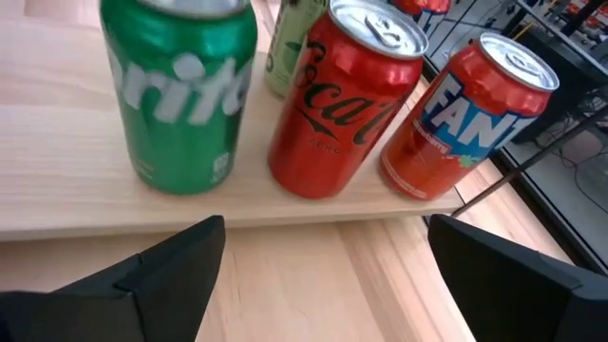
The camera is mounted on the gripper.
Query: To put the orange Fanta can at (456,123) where the red cola can at (343,104) is, should it go right or left in the photo?
Result: left
Query: To avoid the red cola can at (343,104), does the gripper need to move down or up in the image?
Result: down
Query: Would moving the gripper ahead by 30 mm carry its fingertips past the red cola can at (343,104)?
Result: no
